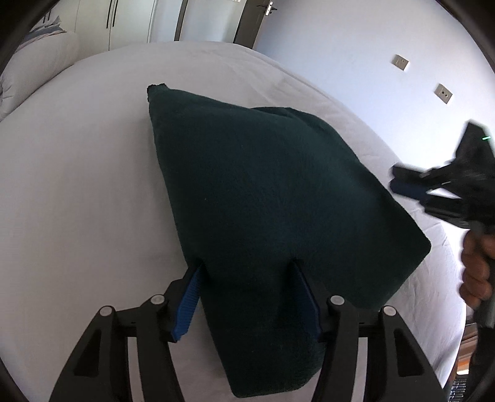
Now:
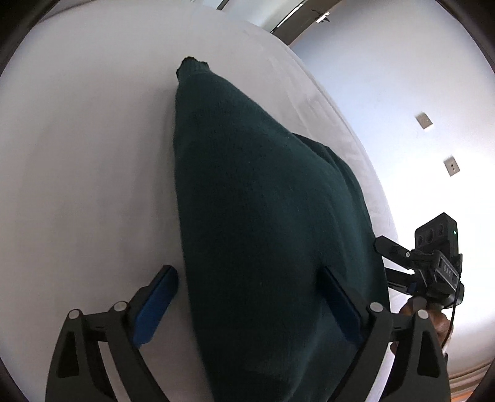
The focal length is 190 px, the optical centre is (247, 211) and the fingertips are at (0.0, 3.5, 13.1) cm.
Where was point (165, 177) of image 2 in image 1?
[156, 174]
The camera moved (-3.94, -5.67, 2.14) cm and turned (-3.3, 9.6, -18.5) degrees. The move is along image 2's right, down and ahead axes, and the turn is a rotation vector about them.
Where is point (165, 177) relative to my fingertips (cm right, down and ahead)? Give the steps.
Match in image 1: (156, 174)
Lens distortion: too large to triangulate
Depth by eye ≈ 14.2 cm
Right of the camera ≈ -6.6 cm
Down from the camera ≈ -2.7 cm
Offset = (right, down, depth) - fingertips = (-6.6, -2.7, 14.2) - (0.0, 3.5, 13.1) = (-6.6, -6.2, 1.1) cm
Between the fingers? no
